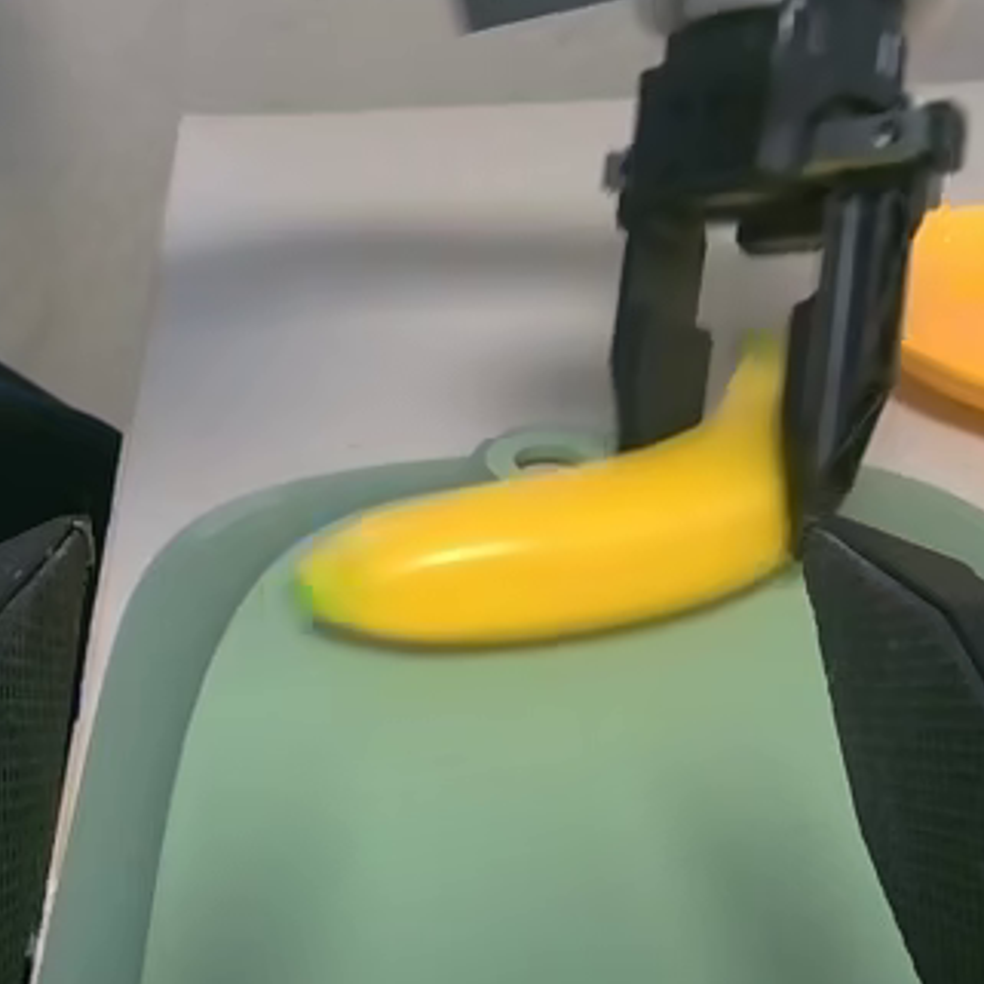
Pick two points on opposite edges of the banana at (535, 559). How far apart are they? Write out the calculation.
Actual size ≈ 10.2 cm
Edge pixels: (365, 636), (779, 451)
Size in the image = √((779 − 365)² + (636 − 451)²) = 453 px
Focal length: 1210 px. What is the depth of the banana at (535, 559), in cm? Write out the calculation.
Depth = focal length × actual size ÷ size in the image = 1210 × 10.2 ÷ 453 = 27.2 cm
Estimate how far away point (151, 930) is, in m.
0.192
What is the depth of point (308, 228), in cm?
50.6
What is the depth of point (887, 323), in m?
0.264
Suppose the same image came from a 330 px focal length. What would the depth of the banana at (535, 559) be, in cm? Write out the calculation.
Depth = focal length × actual size ÷ size in the image = 330 × 10.2 ÷ 453 = 7.4 cm
